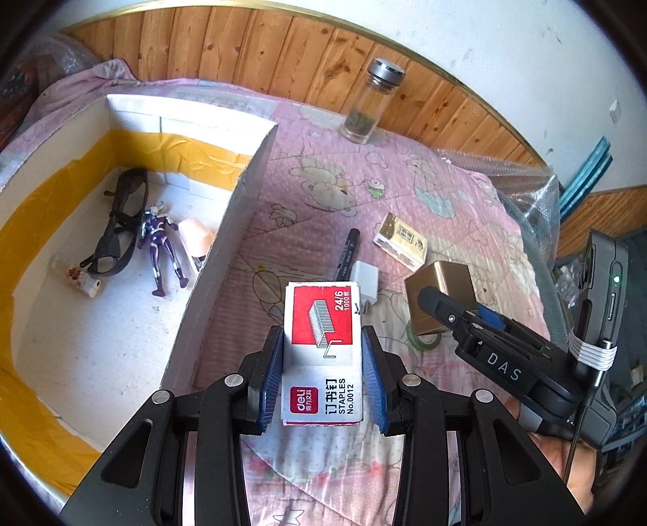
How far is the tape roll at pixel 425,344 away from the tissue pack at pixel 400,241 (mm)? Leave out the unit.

134

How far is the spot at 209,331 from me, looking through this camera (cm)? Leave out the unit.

20.1

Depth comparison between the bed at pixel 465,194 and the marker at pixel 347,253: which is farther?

bed

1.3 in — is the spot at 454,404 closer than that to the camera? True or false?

False

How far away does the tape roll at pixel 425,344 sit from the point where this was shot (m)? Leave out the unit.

0.271

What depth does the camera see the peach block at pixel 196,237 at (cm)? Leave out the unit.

19.7

